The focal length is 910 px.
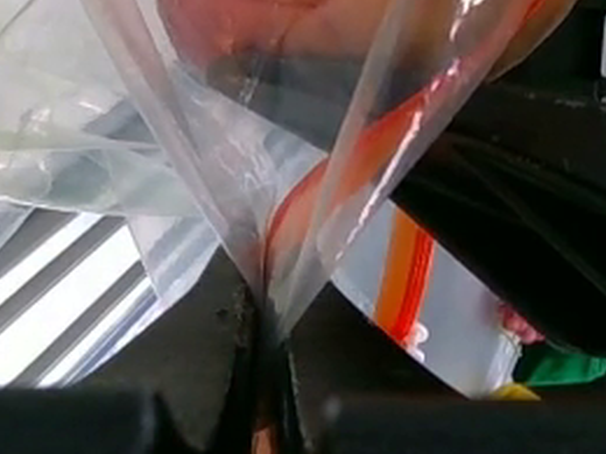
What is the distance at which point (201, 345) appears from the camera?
93 millimetres

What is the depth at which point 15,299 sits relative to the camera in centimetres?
31.9

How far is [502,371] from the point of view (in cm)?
101.8

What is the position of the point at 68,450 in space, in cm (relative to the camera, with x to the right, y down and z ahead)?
(-0.9, 0.8, 3.4)

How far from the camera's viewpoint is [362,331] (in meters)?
0.097

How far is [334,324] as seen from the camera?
99 mm

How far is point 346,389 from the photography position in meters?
0.082

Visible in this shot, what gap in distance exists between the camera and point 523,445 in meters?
0.034

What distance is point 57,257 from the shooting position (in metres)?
0.336

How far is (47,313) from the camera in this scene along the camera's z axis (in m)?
0.336
